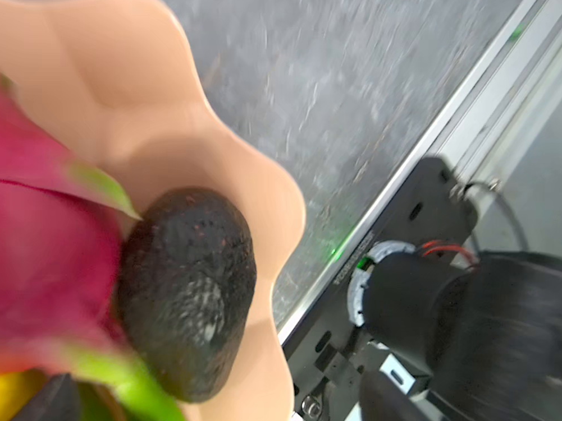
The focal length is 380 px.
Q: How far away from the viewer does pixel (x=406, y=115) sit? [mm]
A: Around 290 mm
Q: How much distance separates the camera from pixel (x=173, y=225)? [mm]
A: Around 140 mm
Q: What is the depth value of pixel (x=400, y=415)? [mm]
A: Around 89 mm
